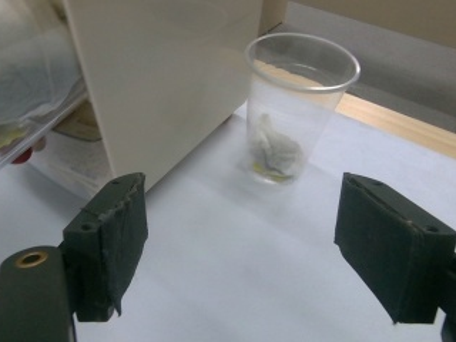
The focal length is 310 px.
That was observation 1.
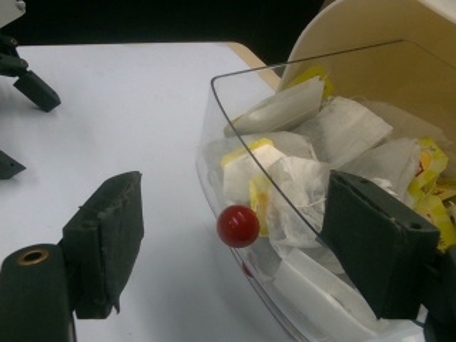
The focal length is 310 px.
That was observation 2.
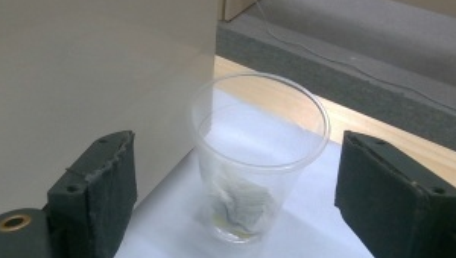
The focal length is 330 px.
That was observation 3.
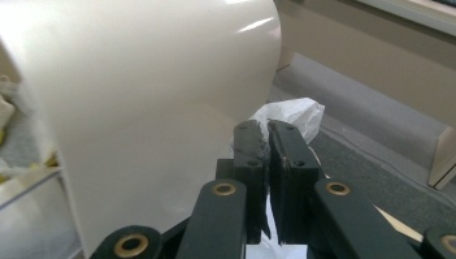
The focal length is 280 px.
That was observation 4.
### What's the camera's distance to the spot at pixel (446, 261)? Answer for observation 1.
68 mm

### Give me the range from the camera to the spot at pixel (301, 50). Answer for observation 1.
218 mm

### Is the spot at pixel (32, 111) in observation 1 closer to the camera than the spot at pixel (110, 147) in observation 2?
yes

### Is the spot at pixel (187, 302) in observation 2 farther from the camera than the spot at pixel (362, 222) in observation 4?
yes

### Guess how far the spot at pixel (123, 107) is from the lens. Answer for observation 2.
351 mm

